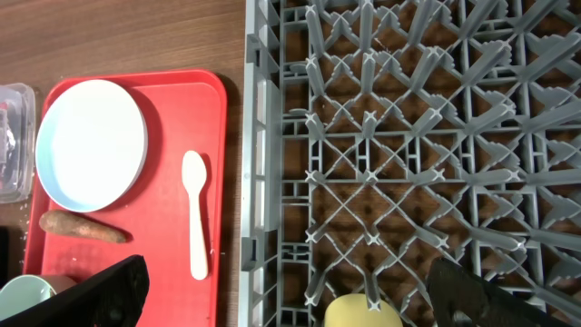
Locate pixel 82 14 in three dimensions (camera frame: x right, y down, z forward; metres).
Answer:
(-0.324, -0.234, 0.460)

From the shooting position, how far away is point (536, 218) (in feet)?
0.918

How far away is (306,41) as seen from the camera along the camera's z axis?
364mm

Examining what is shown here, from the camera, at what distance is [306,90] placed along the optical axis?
356 millimetres

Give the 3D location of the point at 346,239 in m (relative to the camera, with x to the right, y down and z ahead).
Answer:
(0.066, 0.086, 0.331)

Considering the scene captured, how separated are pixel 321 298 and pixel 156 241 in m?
0.221

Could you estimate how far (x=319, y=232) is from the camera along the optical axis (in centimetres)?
27.5

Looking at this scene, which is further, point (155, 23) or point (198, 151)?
point (155, 23)

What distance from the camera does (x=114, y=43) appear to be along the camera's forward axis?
438mm

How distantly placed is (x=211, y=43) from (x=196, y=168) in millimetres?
172

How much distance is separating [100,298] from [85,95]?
44.2 centimetres

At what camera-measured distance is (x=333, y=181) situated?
32.9cm

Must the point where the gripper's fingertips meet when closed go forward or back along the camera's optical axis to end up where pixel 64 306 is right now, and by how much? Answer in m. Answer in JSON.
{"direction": "back", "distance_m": 0.034}

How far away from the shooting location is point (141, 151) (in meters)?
0.382

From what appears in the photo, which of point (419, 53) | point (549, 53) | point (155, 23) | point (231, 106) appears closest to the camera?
point (549, 53)

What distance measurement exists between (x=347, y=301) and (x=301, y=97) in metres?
0.229

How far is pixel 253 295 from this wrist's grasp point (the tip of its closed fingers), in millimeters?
195

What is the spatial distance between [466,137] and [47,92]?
1.934 feet

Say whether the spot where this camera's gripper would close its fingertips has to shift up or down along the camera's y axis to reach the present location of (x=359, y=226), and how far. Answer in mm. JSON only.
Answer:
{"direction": "down", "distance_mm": 36}

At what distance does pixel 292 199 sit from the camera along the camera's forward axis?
1.123ft

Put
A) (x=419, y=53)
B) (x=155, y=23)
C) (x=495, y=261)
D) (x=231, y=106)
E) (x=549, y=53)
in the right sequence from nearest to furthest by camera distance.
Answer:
(x=549, y=53), (x=495, y=261), (x=419, y=53), (x=231, y=106), (x=155, y=23)

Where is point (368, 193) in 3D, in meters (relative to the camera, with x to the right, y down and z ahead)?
(0.090, 0.033, 0.329)

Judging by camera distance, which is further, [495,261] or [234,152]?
[234,152]

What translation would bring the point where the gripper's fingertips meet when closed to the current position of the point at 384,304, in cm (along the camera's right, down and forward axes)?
(9.4, 10.2, 18.7)

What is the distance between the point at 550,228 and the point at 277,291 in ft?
0.923

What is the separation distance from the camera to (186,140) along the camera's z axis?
15.28 inches
